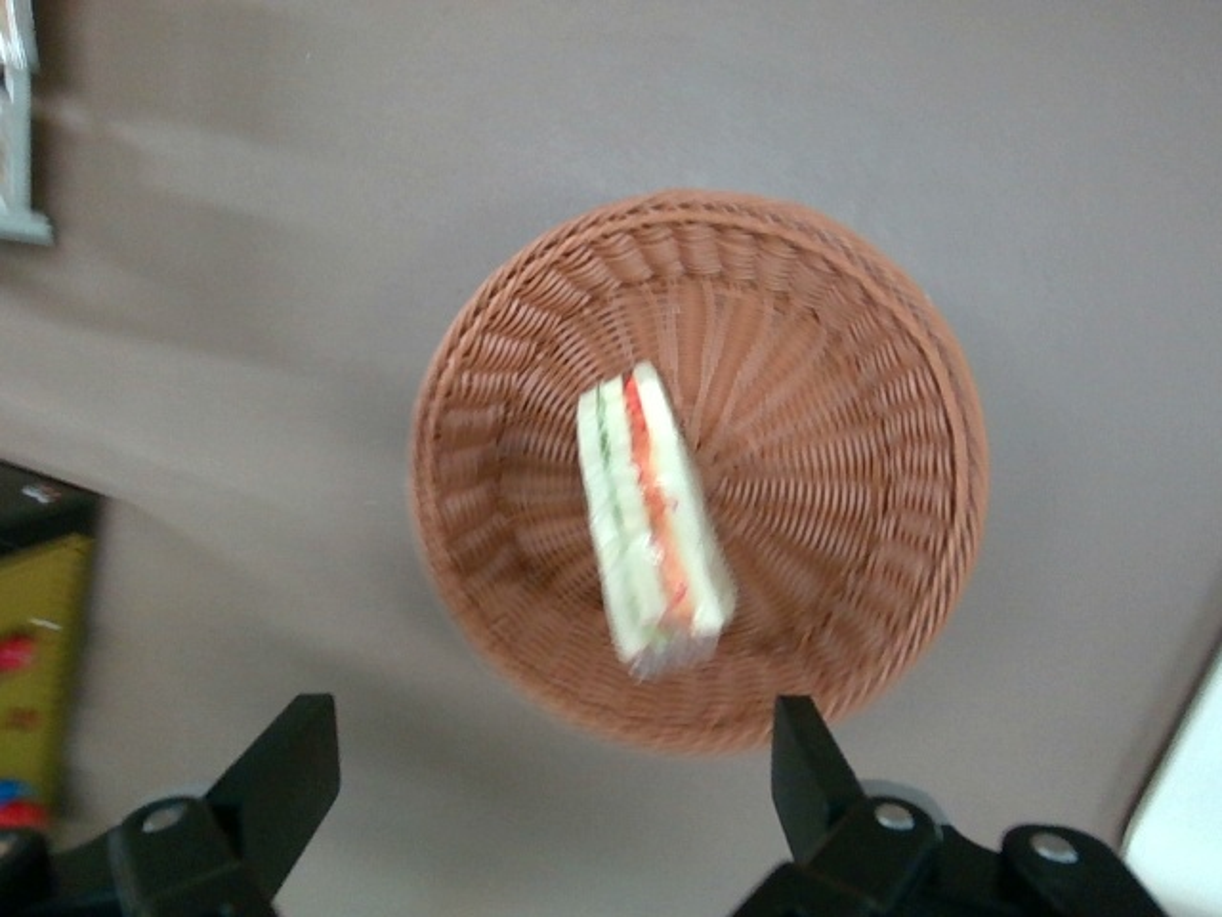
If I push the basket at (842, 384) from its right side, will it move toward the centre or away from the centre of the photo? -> toward the centre
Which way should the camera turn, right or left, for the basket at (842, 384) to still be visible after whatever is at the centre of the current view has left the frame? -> right
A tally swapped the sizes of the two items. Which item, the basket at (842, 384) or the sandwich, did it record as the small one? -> the basket
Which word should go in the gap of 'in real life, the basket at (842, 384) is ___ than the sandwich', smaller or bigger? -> bigger
